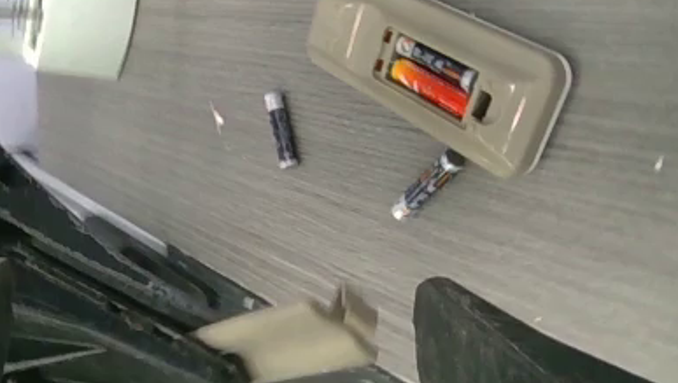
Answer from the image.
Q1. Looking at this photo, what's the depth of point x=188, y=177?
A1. The depth is 50.1 centimeters.

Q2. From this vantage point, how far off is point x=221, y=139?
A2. It's about 46.7 centimeters away.

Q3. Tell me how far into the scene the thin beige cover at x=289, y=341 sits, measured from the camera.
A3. 17.6 centimeters, roughly.

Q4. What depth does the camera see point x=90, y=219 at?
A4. About 62.1 centimeters from the camera.

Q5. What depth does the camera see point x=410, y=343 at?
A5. I'd say 36.6 centimeters.

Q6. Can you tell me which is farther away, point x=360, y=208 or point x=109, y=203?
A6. Point x=109, y=203 lies farther out.

